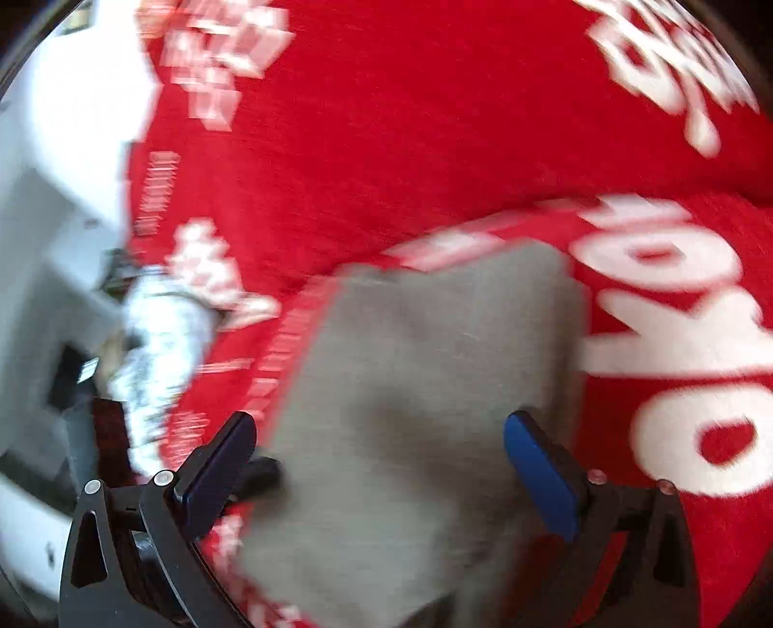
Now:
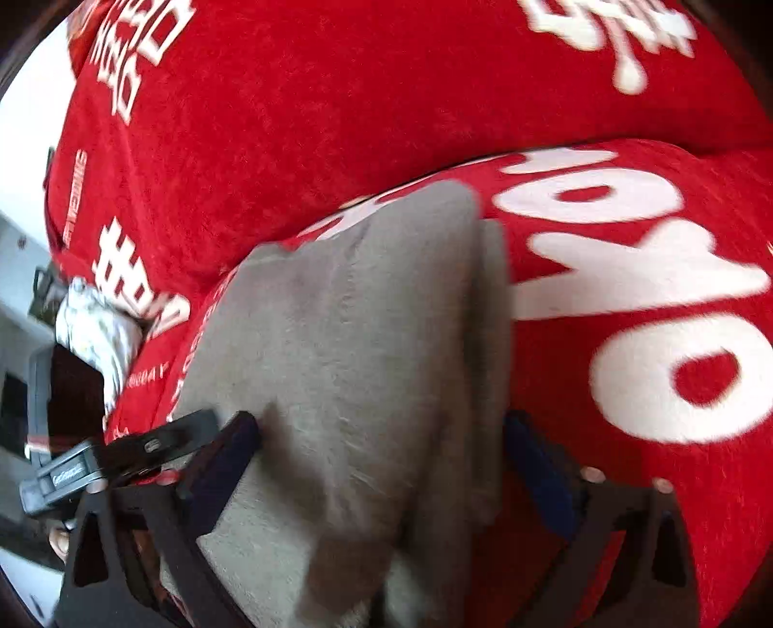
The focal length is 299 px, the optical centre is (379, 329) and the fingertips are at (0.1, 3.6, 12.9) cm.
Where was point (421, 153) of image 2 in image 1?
[514, 195]
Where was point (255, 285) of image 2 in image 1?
[360, 306]
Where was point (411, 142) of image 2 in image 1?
[506, 185]
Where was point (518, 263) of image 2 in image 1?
[589, 317]
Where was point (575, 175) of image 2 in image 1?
[649, 234]
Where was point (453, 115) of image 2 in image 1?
[544, 162]
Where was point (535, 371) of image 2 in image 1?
[589, 418]
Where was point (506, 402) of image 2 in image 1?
[563, 442]
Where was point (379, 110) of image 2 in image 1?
[477, 152]
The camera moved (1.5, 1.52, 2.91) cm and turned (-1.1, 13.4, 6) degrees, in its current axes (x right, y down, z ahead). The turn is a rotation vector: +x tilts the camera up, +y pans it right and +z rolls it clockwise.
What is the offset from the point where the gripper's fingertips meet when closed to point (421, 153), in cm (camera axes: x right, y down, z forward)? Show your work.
In image 1: (514, 195)
Lens distortion: too large to triangulate
Estimated depth ≈ 22.0 cm
Right of the camera ≈ 3.6 cm
Down from the camera ≈ -15.0 cm
Offset = (right, down, depth) - fingertips = (3.6, -15.0, 22.0) - (0.1, 3.6, 12.9) = (3.5, -18.6, 9.1) cm
If I closed now, would that point be between the fingertips? no
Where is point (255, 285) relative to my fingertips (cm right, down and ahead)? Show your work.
In image 1: (360, 306)
Lens distortion: too large to triangulate
Estimated depth ≈ 20.6 cm
Right of the camera ≈ -9.1 cm
Down from the camera ≈ -3.3 cm
Offset = (right, down, depth) - fingertips = (-9.1, -3.3, 20.6) - (0.1, 3.6, 12.9) = (-9.2, -6.9, 7.7) cm
If I closed now, would that point be between the fingertips? no
